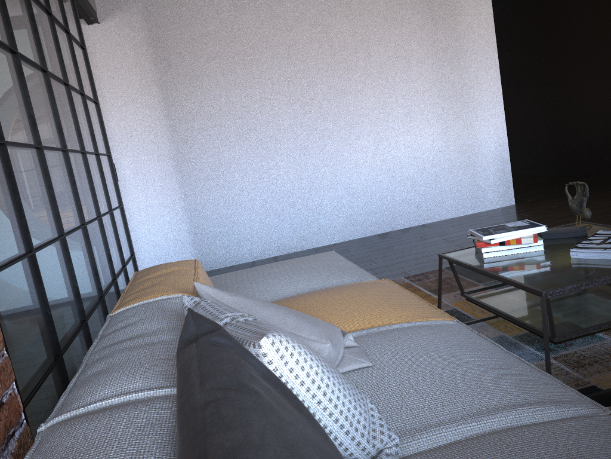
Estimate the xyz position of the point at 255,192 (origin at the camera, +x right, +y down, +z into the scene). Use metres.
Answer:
(-0.48, -0.39, 5.10)

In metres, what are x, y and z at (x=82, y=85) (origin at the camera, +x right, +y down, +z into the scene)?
(-1.40, -0.93, 3.33)

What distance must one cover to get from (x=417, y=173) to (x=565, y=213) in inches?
56.1

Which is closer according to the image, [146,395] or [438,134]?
[146,395]

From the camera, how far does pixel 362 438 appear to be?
36.8 inches

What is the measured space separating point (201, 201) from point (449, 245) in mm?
2302

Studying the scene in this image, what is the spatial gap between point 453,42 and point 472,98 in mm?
597

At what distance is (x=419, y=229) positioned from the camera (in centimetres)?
524

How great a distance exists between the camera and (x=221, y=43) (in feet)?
16.0

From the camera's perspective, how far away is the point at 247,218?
16.8ft

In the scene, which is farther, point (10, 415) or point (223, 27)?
point (223, 27)

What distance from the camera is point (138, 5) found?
470 cm

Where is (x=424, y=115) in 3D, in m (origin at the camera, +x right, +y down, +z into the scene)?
(1.20, -1.19, 5.34)

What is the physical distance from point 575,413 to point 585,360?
110 cm

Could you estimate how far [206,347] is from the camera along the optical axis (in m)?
0.81

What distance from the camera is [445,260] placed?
153 inches

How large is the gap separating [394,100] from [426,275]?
91.4 inches

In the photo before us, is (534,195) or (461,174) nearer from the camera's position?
(461,174)

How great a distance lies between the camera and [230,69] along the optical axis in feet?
16.1

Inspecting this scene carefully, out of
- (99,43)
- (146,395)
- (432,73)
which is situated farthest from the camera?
(432,73)

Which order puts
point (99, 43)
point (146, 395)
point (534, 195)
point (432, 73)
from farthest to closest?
point (534, 195) > point (432, 73) > point (99, 43) > point (146, 395)

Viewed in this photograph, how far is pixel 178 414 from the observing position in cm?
70

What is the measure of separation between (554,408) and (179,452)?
0.81 m
